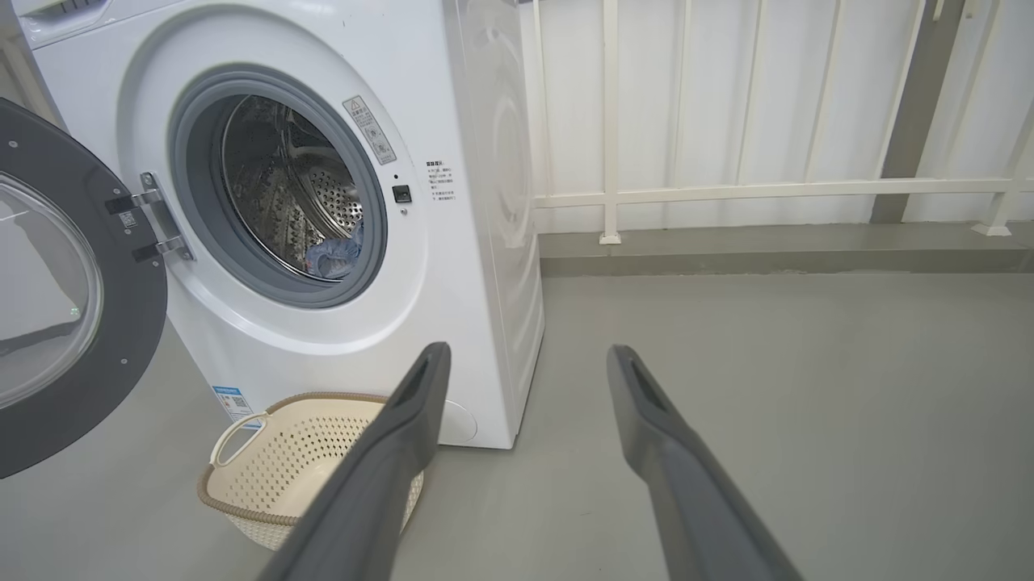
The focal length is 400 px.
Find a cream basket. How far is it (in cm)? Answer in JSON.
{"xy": [260, 486], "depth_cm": 60.3}
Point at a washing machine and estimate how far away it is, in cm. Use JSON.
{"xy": [278, 196], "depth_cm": 72.7}
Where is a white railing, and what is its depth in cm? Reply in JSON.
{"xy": [741, 192], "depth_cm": 117.4}
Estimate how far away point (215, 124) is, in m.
0.523
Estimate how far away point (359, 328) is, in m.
0.605
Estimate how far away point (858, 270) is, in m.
1.141
